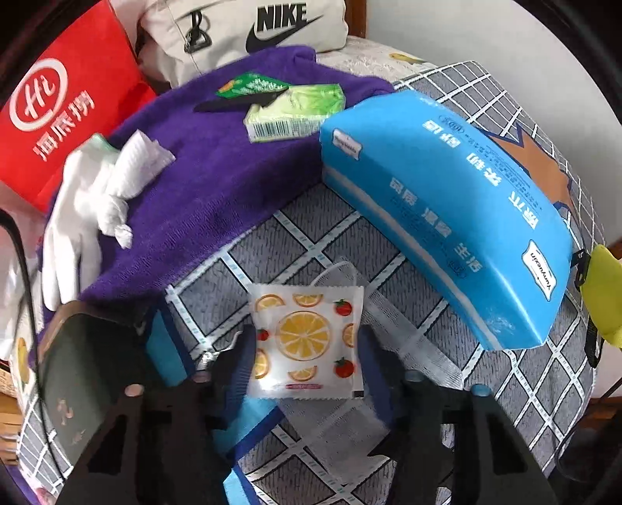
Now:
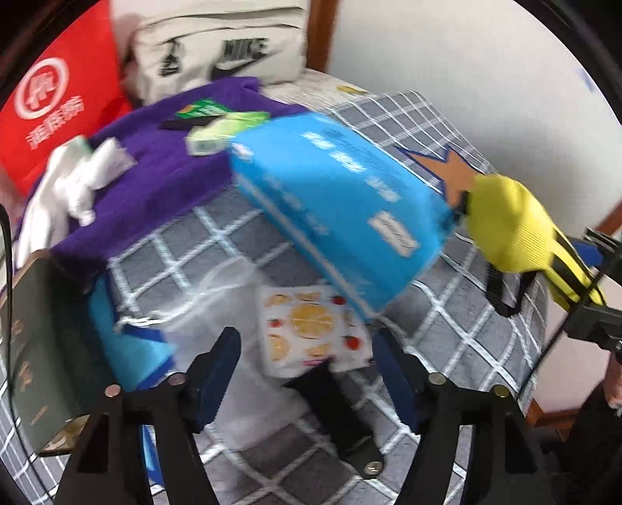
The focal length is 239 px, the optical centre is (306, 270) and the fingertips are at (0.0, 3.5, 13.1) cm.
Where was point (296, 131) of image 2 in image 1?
[411, 118]
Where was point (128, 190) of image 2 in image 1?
[172, 194]
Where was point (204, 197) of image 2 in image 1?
[285, 198]
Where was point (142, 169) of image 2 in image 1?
[185, 165]
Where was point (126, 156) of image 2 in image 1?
[160, 151]
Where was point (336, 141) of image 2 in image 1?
[460, 136]
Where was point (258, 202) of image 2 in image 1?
[357, 203]
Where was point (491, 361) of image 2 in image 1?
[570, 373]
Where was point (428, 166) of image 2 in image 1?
[511, 151]
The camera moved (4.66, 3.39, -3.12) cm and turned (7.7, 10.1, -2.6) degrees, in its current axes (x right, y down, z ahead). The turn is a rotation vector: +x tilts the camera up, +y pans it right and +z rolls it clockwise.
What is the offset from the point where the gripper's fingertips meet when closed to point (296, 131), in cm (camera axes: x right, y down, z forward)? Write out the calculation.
In image 1: (411, 118)
Lens distortion: too large to triangulate
Estimated depth ~ 14.9 cm
Right of the camera ~ -0.7 cm
Down from the camera ~ -9.9 cm
From the fingertips = (right, down, depth) - fingertips = (-0.7, -9.9, 14.9) - (0.0, 3.5, 13.1) = (-0.7, -13.4, 1.8) cm
Would closing now pinch that exact spot? no
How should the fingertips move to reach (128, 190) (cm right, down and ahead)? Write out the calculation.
In image 1: (172, 194)
Lens distortion: too large to triangulate
Estimated depth ~ 17.8 cm
Right of the camera ~ -17.7 cm
Down from the camera ~ -7.9 cm
From the fingertips = (right, down, depth) - fingertips = (-17.7, -7.9, 17.8) - (0.0, 3.5, 13.1) = (-17.7, -11.4, 4.7) cm
Would closing now pinch that exact spot? no
